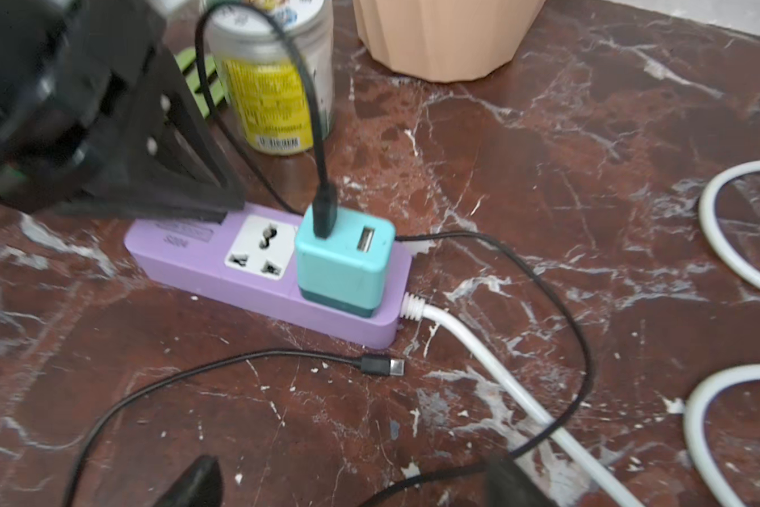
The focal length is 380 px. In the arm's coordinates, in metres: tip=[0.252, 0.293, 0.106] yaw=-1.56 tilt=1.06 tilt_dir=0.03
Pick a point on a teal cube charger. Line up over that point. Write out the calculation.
Teal cube charger: at (341, 263)
Where the gripper would land: (360, 501)
Gap right in the picture ≈ -0.005 m
Gap up in the picture ≈ 0.073 m
Picture right, in the arm's axes = (cos(yaw), sin(yaw)) = (cos(-1.56), sin(-1.56)) = (0.011, -1.000)
Picture up, in the arm's axes = (-sin(yaw), cos(yaw)) = (1.000, 0.011)
Move = gap right × picture right + gap up × picture up = -0.005 × (0.011, -1.000) + 0.073 × (1.000, 0.011) = (0.073, 0.006) m
Target = tip + move = (0.252, 0.293) + (0.073, 0.006) = (0.325, 0.299) m
Length of the move = √(0.073² + 0.006²) = 0.073 m
Already lined up (within 0.02 m)? 0.073 ≥ 0.02, so no
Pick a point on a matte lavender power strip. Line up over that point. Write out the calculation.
Matte lavender power strip: at (179, 249)
Where the gripper would land: (360, 501)
Gap right in the picture ≈ -0.099 m
Gap up in the picture ≈ 0.109 m
Picture right, in the arm's axes = (cos(yaw), sin(yaw)) = (cos(-1.56), sin(-1.56)) = (0.011, -1.000)
Picture up, in the arm's axes = (-sin(yaw), cos(yaw)) = (1.000, 0.011)
Move = gap right × picture right + gap up × picture up = -0.099 × (0.011, -1.000) + 0.109 × (1.000, 0.011) = (0.108, 0.100) m
Target = tip + move = (0.252, 0.293) + (0.108, 0.100) = (0.360, 0.393) m
Length of the move = √(0.108² + 0.100²) = 0.147 m
Already lined up (within 0.02 m)? 0.147 ≥ 0.02, so no
